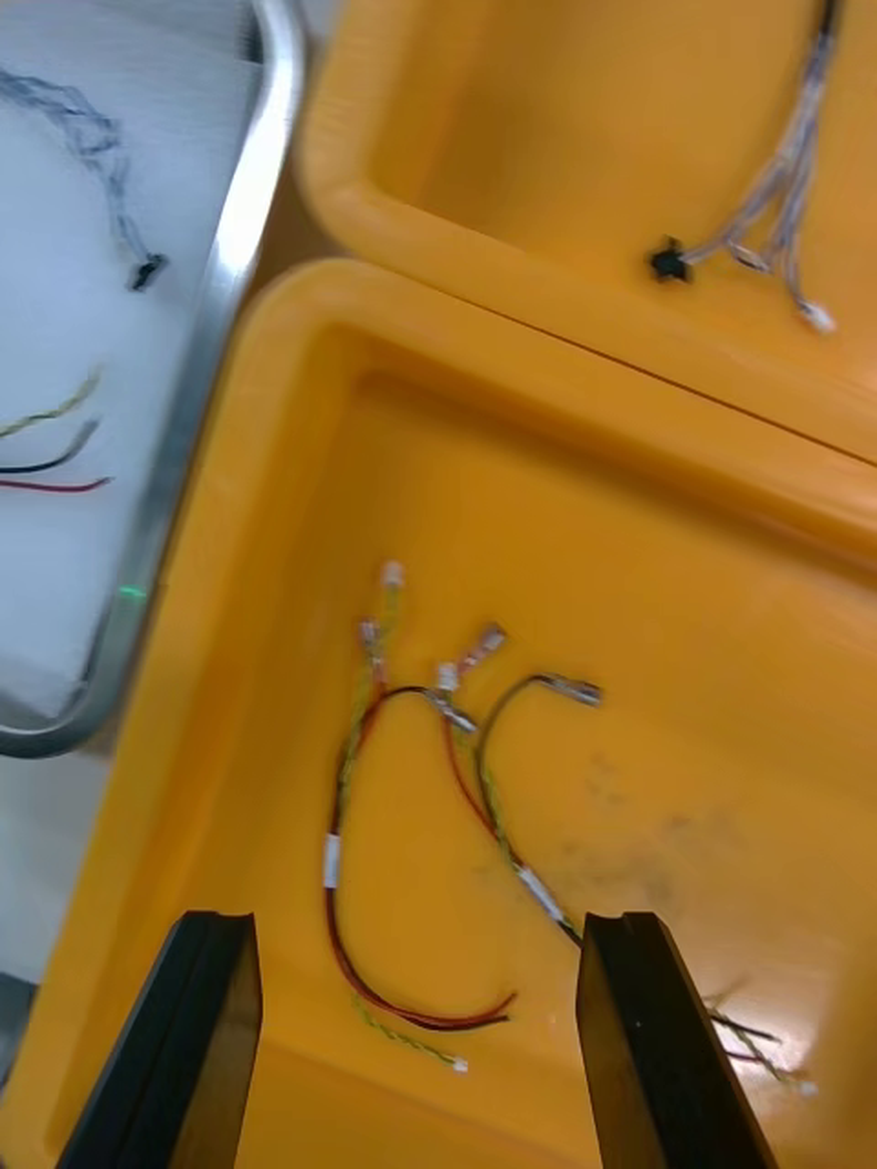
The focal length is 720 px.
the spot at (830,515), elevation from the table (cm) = 6.2
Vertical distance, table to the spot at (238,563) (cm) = 6.1
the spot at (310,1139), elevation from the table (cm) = 2.7
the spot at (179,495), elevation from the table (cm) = 2.0
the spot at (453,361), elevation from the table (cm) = 6.1
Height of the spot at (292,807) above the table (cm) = 0.0
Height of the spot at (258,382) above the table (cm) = 6.2
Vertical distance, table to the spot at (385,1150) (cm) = 2.2
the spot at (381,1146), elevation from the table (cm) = 2.1
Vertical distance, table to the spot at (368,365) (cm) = 0.0
